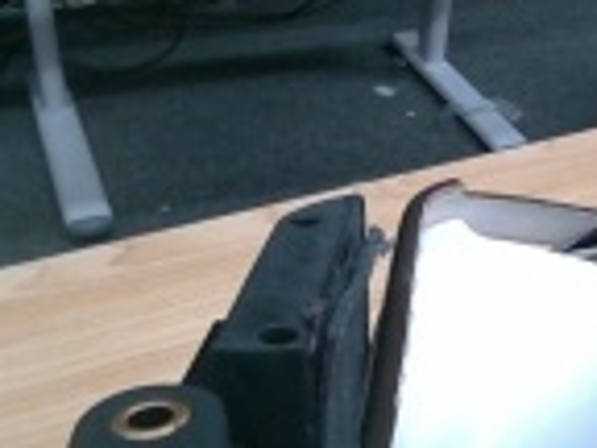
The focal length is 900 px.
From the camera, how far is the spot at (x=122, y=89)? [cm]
176.7 cm.

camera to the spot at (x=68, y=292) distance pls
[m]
0.399 m.

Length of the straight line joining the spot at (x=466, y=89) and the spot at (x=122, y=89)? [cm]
65.5 cm.

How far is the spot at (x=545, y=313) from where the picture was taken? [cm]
8.7 cm.

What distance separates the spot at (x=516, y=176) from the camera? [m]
0.474 m.

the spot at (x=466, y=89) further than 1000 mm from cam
Yes.

